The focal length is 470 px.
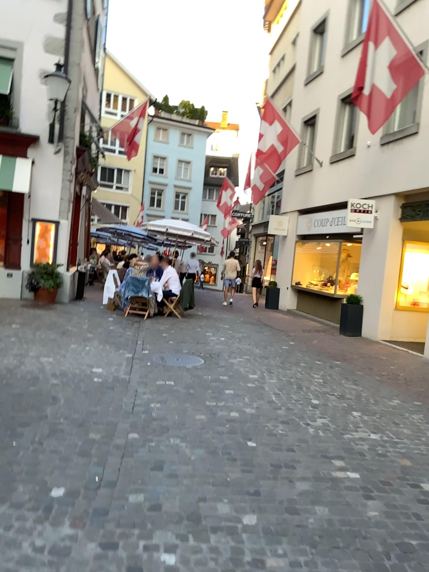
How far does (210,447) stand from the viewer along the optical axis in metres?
3.60

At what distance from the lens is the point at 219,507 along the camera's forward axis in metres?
2.72

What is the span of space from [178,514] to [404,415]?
3007 millimetres

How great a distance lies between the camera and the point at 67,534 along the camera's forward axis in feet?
7.66

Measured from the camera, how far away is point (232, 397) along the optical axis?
4.89m

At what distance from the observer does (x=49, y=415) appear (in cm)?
389

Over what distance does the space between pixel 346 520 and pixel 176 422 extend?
1.77m

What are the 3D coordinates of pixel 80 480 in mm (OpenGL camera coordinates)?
(-816, -1229, -2900)

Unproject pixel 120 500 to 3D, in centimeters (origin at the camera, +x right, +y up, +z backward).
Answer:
(-53, -127, -272)

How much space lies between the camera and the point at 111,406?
428 cm

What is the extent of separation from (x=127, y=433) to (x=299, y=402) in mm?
1974

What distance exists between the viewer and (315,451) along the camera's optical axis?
12.0ft

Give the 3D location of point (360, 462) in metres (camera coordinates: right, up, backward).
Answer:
(1.08, -1.35, -3.50)

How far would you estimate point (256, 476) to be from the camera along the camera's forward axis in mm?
3158

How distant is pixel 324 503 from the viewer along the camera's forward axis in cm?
286
